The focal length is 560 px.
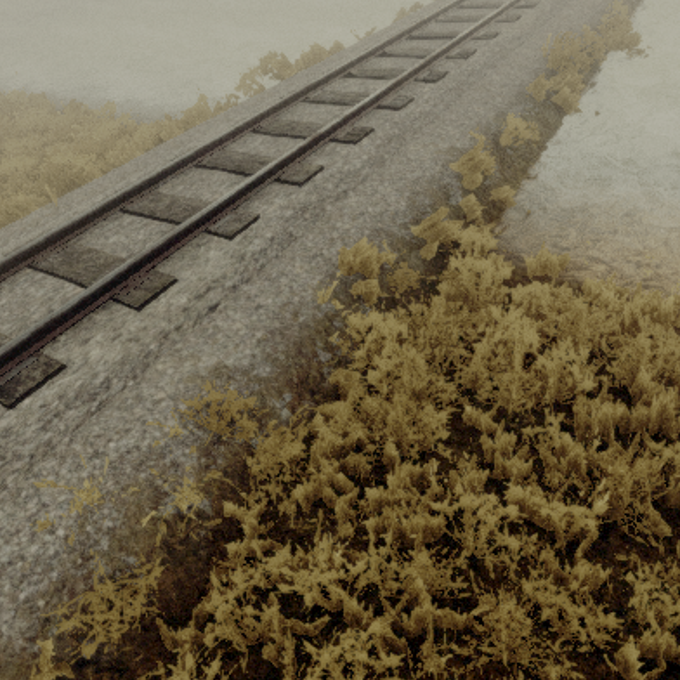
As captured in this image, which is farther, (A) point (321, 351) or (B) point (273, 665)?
(A) point (321, 351)

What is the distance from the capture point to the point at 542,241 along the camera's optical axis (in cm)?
679

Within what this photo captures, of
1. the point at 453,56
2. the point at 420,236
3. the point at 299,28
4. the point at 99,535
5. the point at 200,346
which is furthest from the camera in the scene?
the point at 299,28

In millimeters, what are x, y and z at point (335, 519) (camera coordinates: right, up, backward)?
(-31, -1338, -4415)

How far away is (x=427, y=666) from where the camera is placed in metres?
3.55

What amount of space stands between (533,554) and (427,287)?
3.07 m

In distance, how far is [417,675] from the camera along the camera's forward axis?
11.7ft

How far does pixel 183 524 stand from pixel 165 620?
0.60m

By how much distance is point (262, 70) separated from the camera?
482 inches

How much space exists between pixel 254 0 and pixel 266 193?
23308mm

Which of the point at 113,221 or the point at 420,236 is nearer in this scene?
the point at 420,236

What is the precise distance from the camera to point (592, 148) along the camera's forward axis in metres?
8.72

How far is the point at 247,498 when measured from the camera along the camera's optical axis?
4442mm

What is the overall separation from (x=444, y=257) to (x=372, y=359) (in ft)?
6.36

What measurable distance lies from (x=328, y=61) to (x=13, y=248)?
8.29m

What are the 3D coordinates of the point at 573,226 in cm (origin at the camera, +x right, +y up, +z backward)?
(300, 149, -700)

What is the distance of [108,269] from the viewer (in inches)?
241

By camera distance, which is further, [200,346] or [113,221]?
[113,221]

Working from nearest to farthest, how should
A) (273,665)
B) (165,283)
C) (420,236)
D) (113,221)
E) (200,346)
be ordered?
(273,665)
(200,346)
(165,283)
(420,236)
(113,221)

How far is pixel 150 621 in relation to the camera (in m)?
3.94

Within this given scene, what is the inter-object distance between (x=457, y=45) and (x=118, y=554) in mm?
10946

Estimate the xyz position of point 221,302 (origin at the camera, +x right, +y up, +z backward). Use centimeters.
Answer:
(-123, 42, -573)

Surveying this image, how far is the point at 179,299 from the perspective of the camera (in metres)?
5.65
